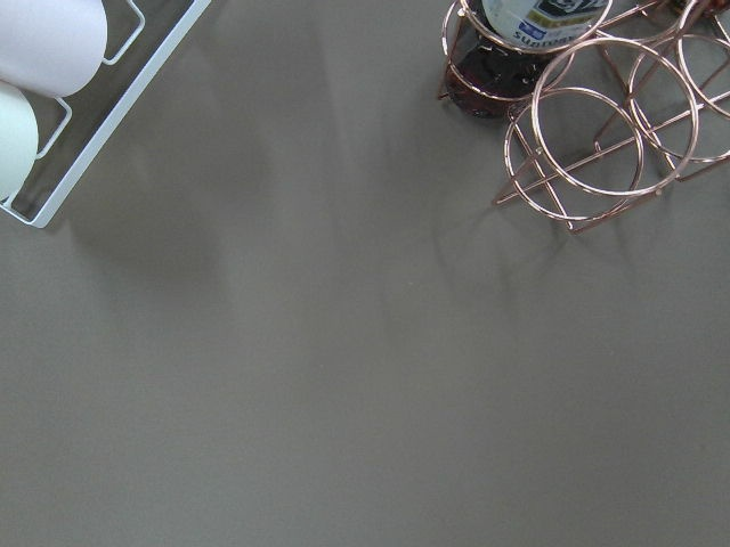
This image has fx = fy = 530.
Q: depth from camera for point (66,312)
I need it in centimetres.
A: 38.1
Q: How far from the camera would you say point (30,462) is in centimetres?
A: 36.9
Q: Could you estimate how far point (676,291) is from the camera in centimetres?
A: 38.1
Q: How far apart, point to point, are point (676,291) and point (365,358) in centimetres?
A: 22.9
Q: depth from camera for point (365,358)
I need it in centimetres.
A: 37.7
